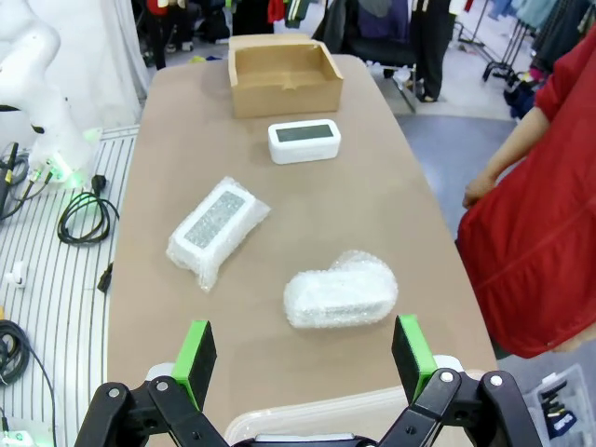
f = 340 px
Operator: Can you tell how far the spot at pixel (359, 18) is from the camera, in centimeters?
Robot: Close to 202.9 centimeters.
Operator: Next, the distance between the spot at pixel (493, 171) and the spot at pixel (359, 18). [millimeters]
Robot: About 1891 millimeters, straight-line.
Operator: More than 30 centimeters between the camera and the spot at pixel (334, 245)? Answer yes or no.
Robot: Yes
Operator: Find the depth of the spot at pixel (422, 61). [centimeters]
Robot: That's 216.7 centimeters.
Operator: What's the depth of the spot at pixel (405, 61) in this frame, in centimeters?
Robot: Somewhere near 199.2 centimeters.
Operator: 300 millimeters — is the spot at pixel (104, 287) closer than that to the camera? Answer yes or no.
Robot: No
